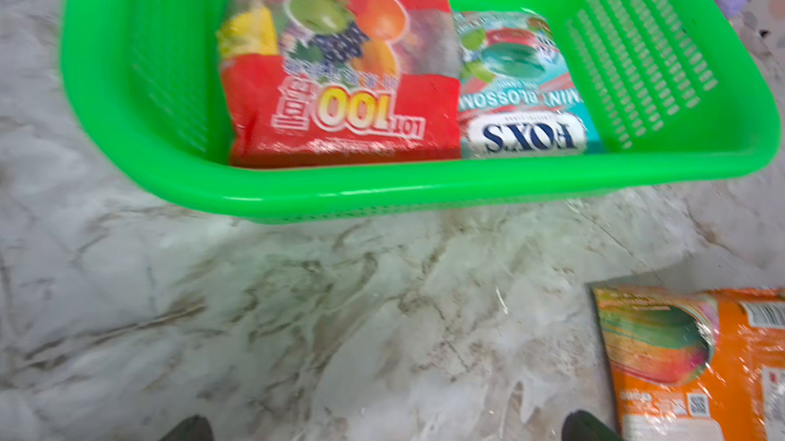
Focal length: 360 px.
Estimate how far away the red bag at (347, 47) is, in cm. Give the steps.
True size ≈ 13.6 cm
Endpoints: (218, 53), (457, 42)
Size in the image = √((457 − 218)² + (53 − 42)²) = 239 px
Depth = focal length × true size ÷ size in the image = 360 × 13.6 ÷ 239 = 20.5 cm
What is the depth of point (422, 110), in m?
0.201
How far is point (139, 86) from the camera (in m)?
0.144
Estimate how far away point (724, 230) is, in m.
0.311
